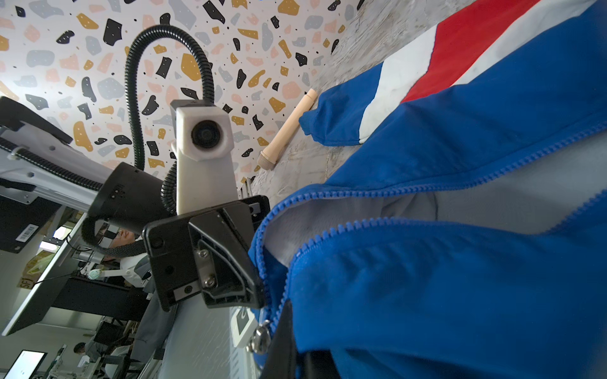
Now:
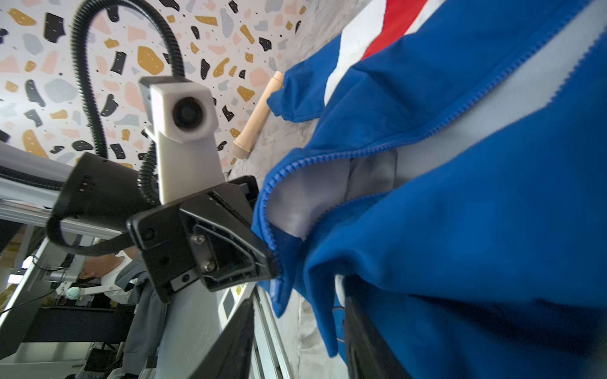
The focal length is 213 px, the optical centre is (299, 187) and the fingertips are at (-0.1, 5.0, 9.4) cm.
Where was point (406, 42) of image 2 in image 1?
[458, 91]
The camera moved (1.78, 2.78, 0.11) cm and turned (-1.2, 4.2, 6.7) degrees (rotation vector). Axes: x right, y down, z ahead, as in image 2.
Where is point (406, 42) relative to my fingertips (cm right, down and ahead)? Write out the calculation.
In image 1: (458, 91)
Lens distortion: small, but non-square pixels can throw off triangulation
Depth by eye ~ 18.3 cm
Right of the camera ~ 9.3 cm
Down from the camera ~ -11.7 cm
From the fingertips = (right, down, depth) - fingertips = (9.3, -11.7, 18.3) - (-0.1, 5.0, 9.4) = (9.4, -16.7, 8.9) cm
Would closing now pinch that exact spot? no
